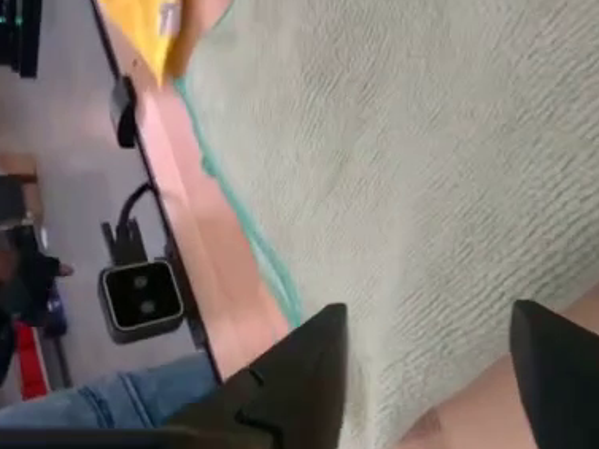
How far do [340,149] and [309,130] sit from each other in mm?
24

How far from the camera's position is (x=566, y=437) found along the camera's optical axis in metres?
0.075

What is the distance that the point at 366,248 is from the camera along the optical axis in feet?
0.644

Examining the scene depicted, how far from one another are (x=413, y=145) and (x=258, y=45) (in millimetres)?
114

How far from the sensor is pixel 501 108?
0.138 metres

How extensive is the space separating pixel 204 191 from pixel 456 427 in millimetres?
212

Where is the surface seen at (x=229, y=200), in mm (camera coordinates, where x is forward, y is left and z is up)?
(297, 38, 13)

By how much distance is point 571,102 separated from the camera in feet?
0.383

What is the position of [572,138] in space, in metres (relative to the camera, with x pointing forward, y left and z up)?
(0.116, -0.065, 0.021)

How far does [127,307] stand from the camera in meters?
0.348

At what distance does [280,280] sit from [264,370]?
183 millimetres

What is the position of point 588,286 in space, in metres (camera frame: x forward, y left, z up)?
(0.121, -0.073, -0.016)

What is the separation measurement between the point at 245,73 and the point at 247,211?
0.070m

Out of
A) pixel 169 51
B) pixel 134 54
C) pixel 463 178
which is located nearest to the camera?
pixel 463 178

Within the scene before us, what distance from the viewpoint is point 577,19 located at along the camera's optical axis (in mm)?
117

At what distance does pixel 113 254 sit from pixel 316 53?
225 mm

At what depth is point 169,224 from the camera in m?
0.387

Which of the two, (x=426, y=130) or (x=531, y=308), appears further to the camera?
(x=426, y=130)

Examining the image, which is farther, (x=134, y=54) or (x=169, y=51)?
(x=134, y=54)

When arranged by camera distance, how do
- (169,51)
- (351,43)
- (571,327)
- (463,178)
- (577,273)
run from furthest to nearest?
(169,51)
(351,43)
(463,178)
(577,273)
(571,327)

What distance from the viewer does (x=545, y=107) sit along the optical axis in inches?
4.85

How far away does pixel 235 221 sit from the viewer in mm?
294

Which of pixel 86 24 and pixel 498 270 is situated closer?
pixel 498 270
